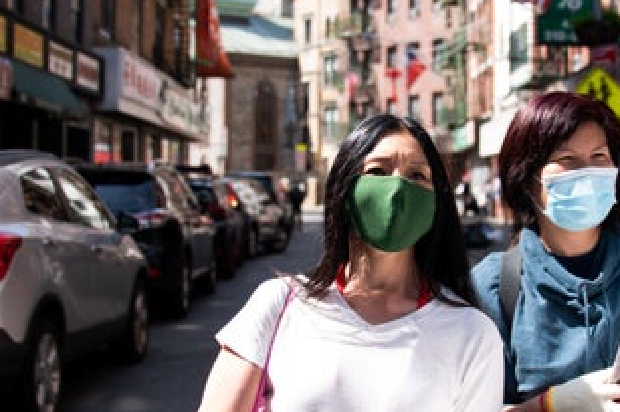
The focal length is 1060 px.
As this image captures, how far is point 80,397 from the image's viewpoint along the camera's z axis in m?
8.58

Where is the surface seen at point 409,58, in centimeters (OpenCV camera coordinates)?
(672, -995, 7183)

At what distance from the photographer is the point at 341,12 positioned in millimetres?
79488

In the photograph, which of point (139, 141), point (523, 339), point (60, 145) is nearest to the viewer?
point (523, 339)

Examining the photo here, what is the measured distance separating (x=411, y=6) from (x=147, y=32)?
122ft

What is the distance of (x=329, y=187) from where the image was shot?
2251 millimetres

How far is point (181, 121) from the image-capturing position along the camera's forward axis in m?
41.4

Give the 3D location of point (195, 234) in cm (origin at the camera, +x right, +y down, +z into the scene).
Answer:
(-153, 39, 1411)

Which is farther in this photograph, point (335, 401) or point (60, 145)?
point (60, 145)

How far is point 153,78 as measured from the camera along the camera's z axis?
118ft

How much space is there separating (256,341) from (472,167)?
2342 inches

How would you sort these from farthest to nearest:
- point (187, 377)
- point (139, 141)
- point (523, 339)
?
1. point (139, 141)
2. point (187, 377)
3. point (523, 339)

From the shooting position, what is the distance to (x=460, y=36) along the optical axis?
5842 cm

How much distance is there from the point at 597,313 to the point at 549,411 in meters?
0.34

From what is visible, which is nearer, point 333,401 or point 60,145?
point 333,401

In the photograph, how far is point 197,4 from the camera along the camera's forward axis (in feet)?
160

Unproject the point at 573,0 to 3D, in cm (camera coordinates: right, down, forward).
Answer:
(629, -488, 2530)

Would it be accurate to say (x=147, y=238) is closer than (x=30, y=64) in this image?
Yes

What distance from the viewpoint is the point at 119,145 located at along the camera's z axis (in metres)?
36.9

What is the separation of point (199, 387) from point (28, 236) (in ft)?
7.90

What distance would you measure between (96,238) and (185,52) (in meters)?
37.9

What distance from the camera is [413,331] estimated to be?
2110mm

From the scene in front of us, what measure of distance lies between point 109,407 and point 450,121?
5592 centimetres
